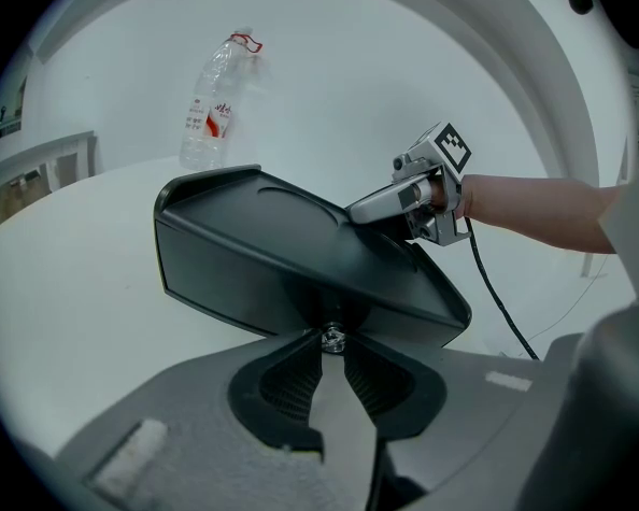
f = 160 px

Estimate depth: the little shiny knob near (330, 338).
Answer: approx. 9.6 cm
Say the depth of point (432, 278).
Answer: approx. 14.4 cm
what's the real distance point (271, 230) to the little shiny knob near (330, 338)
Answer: approx. 7.8 cm
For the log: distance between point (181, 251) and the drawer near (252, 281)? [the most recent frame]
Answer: approx. 4.8 cm
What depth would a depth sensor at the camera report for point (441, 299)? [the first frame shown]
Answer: approx. 12.2 cm
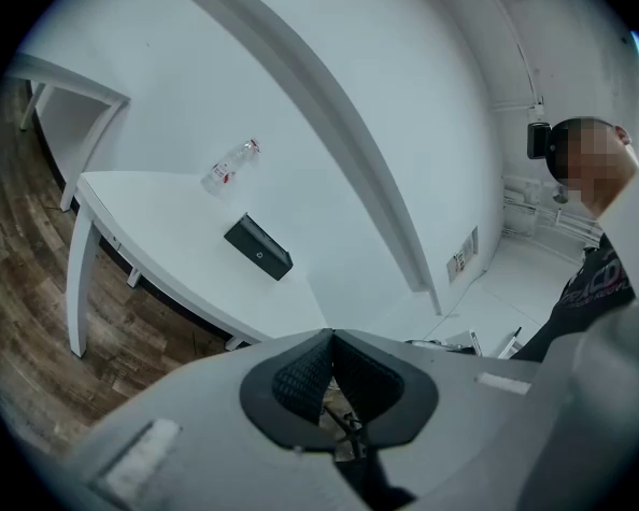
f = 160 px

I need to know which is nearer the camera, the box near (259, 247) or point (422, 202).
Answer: the box near (259, 247)
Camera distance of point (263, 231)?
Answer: approx. 60.6 cm
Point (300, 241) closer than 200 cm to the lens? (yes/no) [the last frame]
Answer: yes
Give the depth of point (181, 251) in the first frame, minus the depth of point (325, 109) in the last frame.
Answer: -55.6 cm
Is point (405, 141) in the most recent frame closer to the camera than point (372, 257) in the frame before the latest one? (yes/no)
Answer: no
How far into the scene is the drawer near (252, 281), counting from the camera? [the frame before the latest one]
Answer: approx. 9.1 cm
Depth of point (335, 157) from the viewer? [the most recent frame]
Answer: approx. 75.8 cm
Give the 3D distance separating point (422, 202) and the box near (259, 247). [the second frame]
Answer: approx. 93.4 cm
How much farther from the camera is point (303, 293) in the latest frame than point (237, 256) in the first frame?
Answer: 65.0 cm
